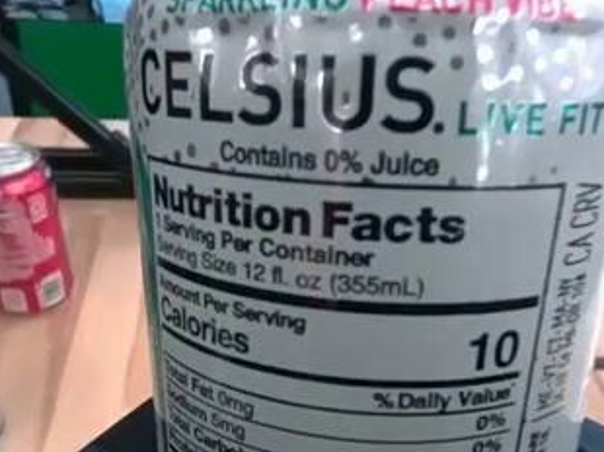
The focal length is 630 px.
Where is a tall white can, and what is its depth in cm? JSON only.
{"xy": [388, 115], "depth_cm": 5.2}
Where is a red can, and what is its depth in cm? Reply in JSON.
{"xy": [2, 178], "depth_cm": 42.3}
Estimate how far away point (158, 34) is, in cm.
5.8
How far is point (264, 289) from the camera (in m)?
0.06
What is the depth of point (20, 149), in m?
0.45
